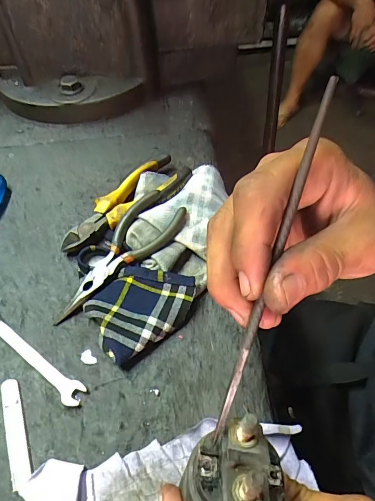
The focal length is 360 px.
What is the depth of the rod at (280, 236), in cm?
16.4
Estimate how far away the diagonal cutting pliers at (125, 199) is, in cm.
37.1
